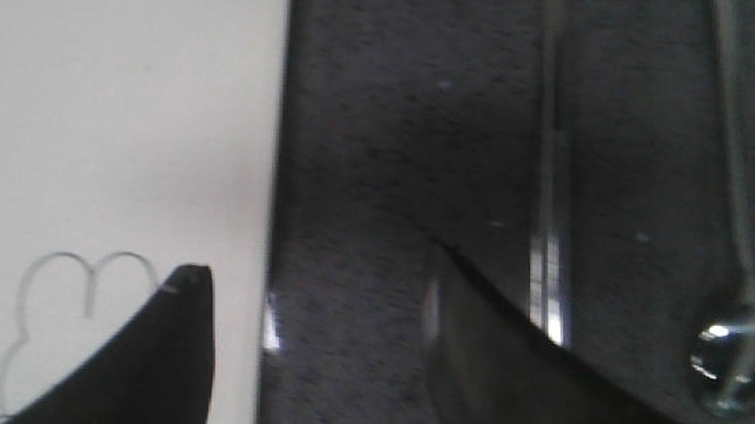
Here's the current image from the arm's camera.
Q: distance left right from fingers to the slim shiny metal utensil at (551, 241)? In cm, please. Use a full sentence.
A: Lining my fingers up with the slim shiny metal utensil at (551, 241) takes a sideways move of 8.3 cm right.
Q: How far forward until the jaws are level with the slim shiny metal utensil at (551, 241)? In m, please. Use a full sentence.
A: The forward offset of the slim shiny metal utensil at (551, 241) from the gripper's fingertips along the approach axis is 0.118 m.
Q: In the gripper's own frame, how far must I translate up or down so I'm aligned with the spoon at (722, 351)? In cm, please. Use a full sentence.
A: The up/down offset of the spoon at (722, 351) from the tool axis, in gripper coordinates, is 9.1 cm down.
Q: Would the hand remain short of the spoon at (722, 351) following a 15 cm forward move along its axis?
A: No
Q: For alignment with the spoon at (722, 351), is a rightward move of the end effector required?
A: Yes
